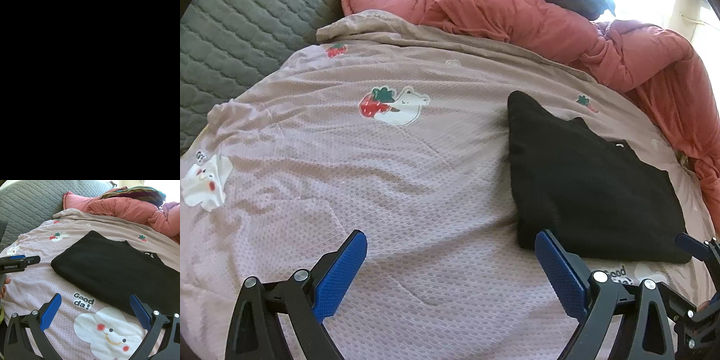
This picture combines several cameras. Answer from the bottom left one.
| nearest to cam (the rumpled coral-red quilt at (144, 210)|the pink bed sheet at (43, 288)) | pink bed sheet |
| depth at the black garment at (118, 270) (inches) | 8 |
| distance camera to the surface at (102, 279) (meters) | 0.18 |
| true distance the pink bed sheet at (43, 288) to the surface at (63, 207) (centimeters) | 83 |
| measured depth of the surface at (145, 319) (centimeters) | 6 |
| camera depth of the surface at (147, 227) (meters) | 0.37 |
